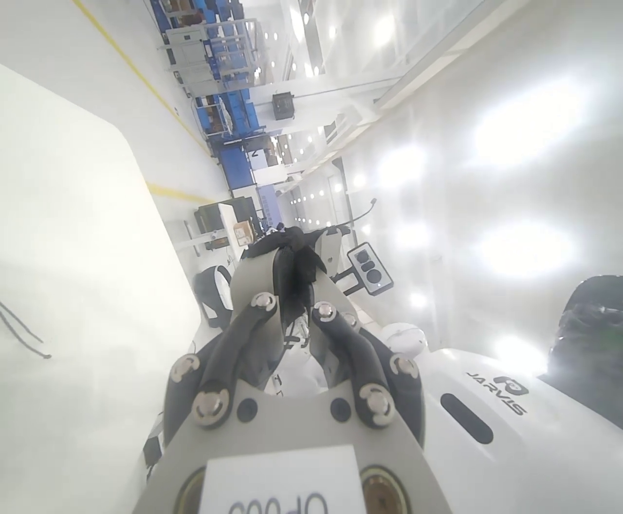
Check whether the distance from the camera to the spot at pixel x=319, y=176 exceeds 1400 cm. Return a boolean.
false

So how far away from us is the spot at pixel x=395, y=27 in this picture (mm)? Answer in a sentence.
The distance from the camera to the spot at pixel x=395, y=27 is 5495 mm.

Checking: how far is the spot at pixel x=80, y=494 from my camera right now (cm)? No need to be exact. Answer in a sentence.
Seen from the camera, the spot at pixel x=80, y=494 lies at a depth of 25 cm.

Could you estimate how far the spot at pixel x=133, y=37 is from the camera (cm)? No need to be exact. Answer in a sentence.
The spot at pixel x=133, y=37 lies at roughly 273 cm from the camera.

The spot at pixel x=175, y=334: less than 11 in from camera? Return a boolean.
false

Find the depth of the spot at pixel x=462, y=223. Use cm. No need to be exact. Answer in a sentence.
Measured from the camera, the spot at pixel x=462, y=223 is 528 cm away.

